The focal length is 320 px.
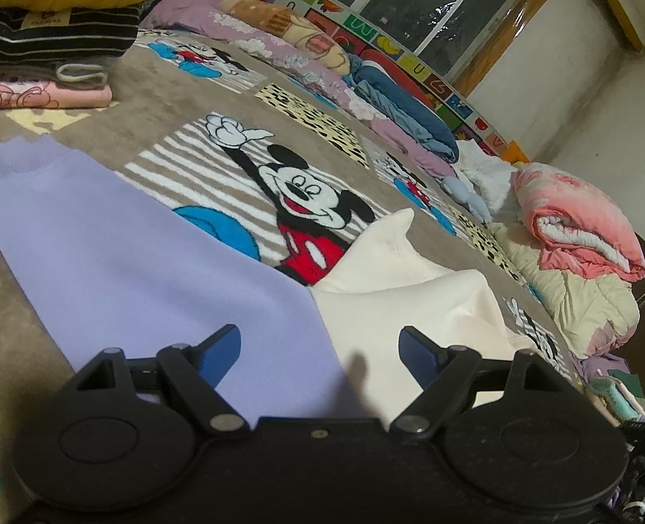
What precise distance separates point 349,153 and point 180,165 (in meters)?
0.409

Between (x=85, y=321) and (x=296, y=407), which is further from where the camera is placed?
(x=296, y=407)

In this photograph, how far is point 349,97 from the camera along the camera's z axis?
1042 millimetres

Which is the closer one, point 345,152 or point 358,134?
point 345,152

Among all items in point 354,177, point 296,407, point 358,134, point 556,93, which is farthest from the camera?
point 556,93

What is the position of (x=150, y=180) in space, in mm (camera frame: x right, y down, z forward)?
(-127, -60, 201)

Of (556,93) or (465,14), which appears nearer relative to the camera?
(465,14)

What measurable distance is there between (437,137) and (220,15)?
1019 millimetres

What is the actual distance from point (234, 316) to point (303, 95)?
840 millimetres

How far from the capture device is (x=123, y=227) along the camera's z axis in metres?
0.150

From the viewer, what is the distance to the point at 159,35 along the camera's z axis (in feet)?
1.783

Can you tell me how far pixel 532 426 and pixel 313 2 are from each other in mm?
1708

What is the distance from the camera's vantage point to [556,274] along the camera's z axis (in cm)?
82.0

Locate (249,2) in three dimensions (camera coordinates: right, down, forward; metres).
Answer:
(-0.292, -1.043, 0.914)

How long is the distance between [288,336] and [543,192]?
1103 millimetres

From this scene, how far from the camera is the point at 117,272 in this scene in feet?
0.434

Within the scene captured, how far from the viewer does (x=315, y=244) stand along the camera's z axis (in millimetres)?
268

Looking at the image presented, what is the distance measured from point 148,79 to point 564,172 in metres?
1.427

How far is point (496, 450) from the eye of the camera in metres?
0.047

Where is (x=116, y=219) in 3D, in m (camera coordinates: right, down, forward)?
(-0.118, -0.024, 0.150)

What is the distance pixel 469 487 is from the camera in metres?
0.041

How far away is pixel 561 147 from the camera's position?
1518 mm

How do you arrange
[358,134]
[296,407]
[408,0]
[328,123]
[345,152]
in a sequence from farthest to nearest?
[408,0], [358,134], [328,123], [345,152], [296,407]
